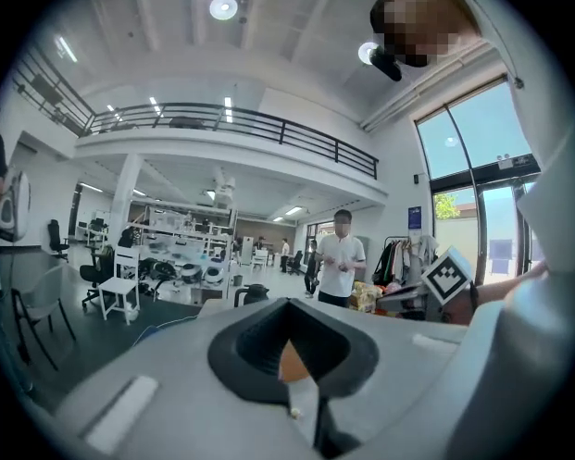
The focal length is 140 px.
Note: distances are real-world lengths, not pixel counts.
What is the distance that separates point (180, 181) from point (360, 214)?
5.28 m

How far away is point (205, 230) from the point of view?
6.959 ft

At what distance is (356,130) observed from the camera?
10.392ft

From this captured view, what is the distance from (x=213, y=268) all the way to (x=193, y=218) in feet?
2.82

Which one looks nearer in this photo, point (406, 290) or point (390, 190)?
point (406, 290)

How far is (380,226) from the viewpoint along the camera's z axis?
120.78 inches

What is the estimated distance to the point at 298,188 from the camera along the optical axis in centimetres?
325.4

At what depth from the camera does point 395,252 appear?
2160 mm

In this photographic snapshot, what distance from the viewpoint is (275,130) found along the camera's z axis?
2.44 metres

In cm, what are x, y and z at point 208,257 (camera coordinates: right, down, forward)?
(-129.6, 46.0, 210.7)

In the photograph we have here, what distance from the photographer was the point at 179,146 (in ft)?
5.66

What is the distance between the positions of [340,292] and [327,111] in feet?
13.40

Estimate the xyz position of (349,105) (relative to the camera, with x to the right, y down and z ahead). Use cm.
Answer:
(172.8, -344.3, 294.3)

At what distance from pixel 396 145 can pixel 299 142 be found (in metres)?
2.47

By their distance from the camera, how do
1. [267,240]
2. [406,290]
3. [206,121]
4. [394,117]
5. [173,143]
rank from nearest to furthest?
[406,290] → [173,143] → [206,121] → [394,117] → [267,240]

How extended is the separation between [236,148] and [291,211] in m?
2.69

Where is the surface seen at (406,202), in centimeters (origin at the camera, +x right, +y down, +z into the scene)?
(255.6, -59.5, 244.8)

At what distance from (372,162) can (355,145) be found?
2.130 feet

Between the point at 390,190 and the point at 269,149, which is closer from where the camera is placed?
the point at 269,149

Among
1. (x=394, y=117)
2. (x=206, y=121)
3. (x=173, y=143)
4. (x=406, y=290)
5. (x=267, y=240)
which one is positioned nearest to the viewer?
(x=406, y=290)

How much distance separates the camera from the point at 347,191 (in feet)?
8.48

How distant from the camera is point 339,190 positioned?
2.60 metres

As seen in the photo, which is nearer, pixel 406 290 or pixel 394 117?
pixel 406 290
